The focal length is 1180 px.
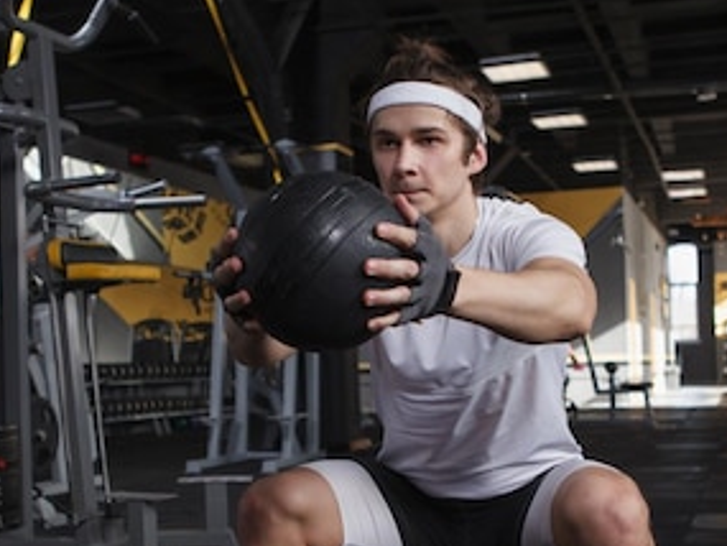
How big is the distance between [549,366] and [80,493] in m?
2.21

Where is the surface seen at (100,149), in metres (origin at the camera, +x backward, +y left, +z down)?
(-12.03, 2.64, -1.23)

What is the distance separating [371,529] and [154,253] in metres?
10.4

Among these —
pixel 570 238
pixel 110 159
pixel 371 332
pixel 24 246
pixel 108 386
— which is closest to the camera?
pixel 371 332

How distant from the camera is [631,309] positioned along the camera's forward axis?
1461 centimetres

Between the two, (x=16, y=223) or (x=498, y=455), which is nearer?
(x=498, y=455)

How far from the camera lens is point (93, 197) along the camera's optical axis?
11.5 feet

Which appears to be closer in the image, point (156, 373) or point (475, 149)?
point (475, 149)

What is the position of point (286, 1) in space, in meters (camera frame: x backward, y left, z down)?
(-7.97, 0.50, -1.78)

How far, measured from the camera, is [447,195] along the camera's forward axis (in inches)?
61.6

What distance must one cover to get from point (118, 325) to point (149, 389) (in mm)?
2080

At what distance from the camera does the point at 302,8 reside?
25.9 feet

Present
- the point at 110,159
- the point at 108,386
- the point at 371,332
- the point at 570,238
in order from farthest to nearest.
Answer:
the point at 110,159, the point at 108,386, the point at 570,238, the point at 371,332

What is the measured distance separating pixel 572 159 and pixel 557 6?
6279mm

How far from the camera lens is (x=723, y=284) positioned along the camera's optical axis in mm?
25401

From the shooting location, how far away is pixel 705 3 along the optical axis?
28.7 ft

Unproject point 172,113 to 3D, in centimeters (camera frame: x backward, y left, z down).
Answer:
(-1134, 181, -149)

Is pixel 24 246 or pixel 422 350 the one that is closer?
pixel 422 350

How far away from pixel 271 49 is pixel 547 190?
8878 mm

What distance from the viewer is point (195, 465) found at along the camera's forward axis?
239 inches

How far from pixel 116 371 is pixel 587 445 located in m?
3.65

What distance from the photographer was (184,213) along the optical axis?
12384 mm

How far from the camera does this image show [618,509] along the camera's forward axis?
139 cm
